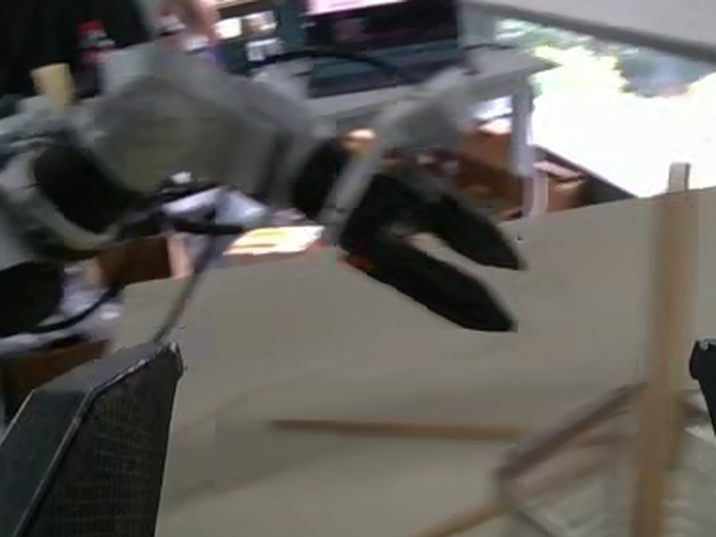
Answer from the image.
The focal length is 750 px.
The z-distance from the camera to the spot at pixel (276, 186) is 42.4cm.
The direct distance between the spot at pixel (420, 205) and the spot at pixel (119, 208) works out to 17.3cm.
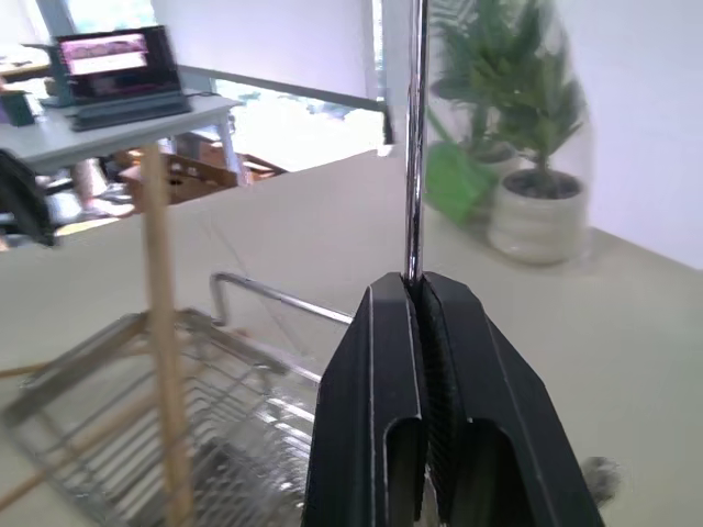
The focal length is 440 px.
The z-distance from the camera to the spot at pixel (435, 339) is 7.1cm.
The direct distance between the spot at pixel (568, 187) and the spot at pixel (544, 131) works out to 8.4cm.
